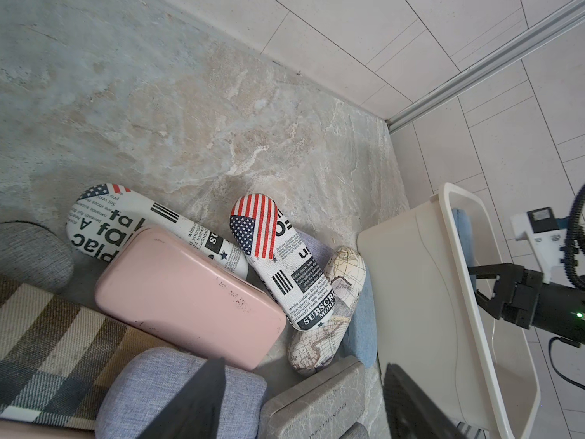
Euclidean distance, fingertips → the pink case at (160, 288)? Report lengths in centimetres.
approx. 16 cm
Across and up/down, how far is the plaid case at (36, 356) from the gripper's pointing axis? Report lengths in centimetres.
left by 16 cm and down by 4 cm
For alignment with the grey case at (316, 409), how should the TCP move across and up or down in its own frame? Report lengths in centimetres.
right by 1 cm and down by 19 cm
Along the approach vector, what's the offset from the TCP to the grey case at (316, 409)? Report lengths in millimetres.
approx. 89 mm
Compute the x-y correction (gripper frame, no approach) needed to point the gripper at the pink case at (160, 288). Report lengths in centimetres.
left by 12 cm and down by 5 cm
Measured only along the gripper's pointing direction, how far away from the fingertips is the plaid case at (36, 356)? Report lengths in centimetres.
approx. 4 cm
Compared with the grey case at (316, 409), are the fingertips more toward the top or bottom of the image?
top
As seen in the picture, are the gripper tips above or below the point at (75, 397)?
above
